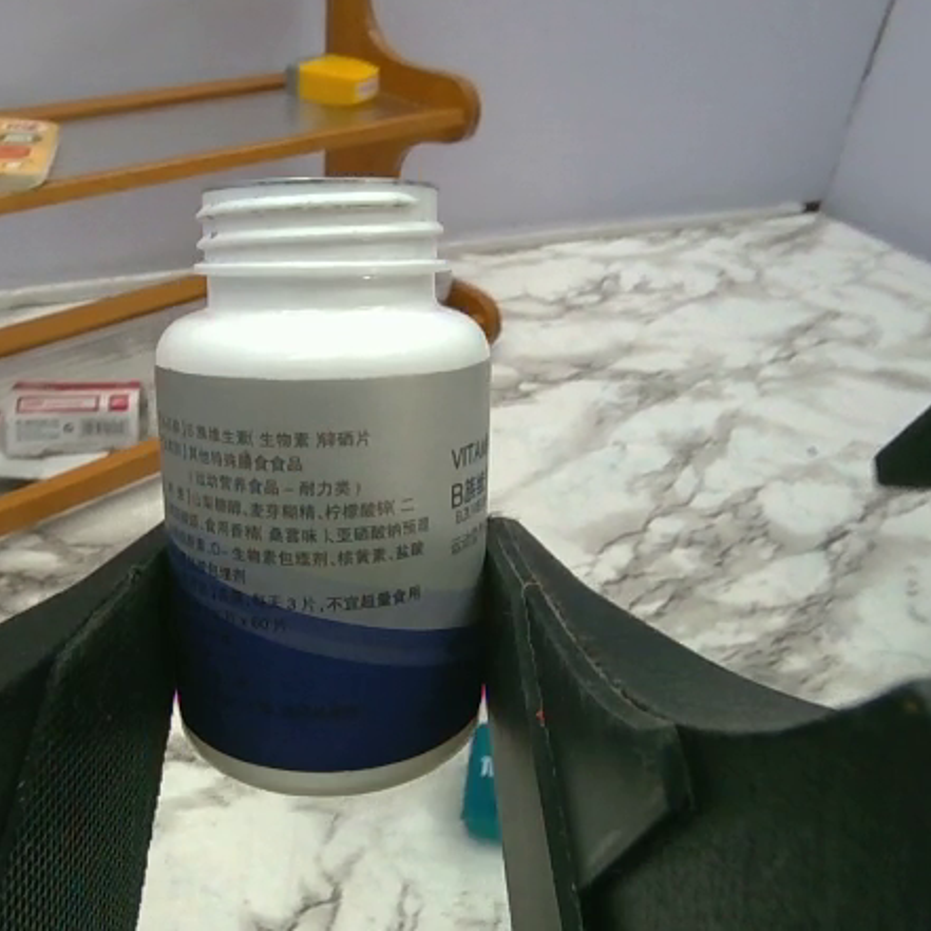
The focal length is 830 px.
| physical length of the bottle at column 321, row 397 | 8.1 cm |
| the bottle at column 321, row 397 measured width | 4.5 cm |
